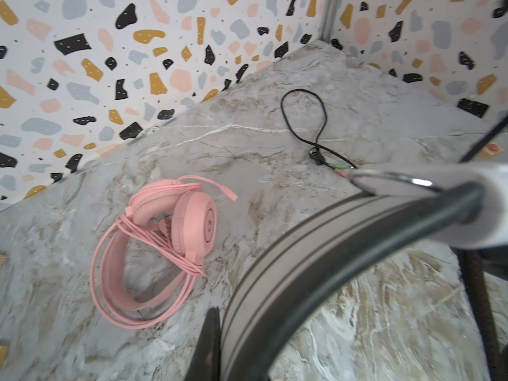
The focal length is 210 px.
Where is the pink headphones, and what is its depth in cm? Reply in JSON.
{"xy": [184, 242], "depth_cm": 30.5}
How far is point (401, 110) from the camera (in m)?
0.488
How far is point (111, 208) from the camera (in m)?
0.445
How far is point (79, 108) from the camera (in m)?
0.455
